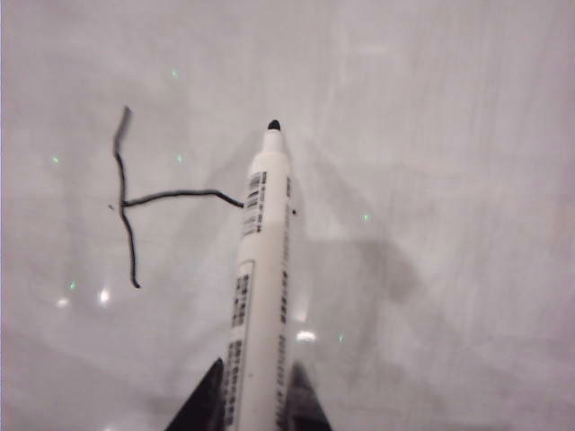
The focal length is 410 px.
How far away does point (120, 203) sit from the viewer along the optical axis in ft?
0.62

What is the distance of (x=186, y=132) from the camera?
0.17m

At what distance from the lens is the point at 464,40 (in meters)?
0.15

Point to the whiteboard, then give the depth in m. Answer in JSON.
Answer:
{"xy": [431, 135], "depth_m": 0.158}

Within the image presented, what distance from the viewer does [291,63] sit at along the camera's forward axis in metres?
0.16

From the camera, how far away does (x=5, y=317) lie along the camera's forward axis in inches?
8.87

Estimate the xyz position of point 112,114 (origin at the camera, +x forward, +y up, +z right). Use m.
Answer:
(0.177, 0.043, -0.077)

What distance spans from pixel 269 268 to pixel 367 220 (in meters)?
0.08

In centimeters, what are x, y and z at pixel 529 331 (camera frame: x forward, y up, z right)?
(17.7, -5.1, 10.2)

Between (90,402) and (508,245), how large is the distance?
0.772 feet

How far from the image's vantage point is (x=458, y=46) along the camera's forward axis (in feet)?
0.48

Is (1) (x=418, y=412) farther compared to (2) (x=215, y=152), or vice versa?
(1) (x=418, y=412)

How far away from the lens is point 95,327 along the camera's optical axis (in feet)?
0.71

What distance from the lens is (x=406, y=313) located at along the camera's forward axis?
184mm

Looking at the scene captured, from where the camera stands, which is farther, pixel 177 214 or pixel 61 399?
pixel 61 399

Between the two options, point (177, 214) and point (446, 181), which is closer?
point (446, 181)

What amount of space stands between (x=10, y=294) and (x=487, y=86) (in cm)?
24.9

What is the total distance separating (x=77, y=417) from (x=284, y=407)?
21.9cm
